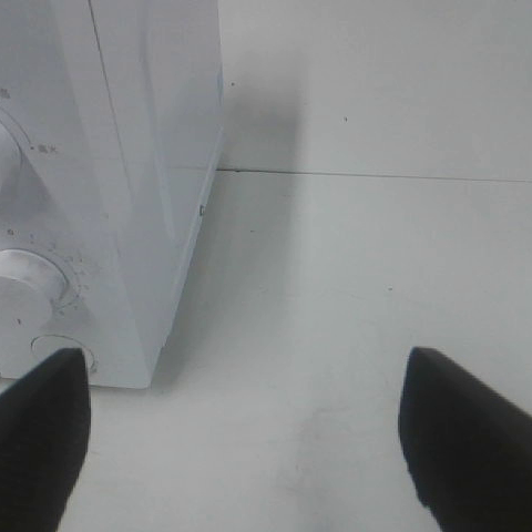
Align with the microwave at (9, 222): left or right?
Left

What's the left-right separation from the fingertips to the knobs at (21, 283), in inches? No need to be exact.
4 in to the left

How far does the hand need to go straight ahead to be even with the knobs at (21, 283), in inches? No need to be exact.
5 in

Give the along-axis distance from the fingertip plane to the microwave at (9, 222). Answer in inches. No need to be exact.
5 in

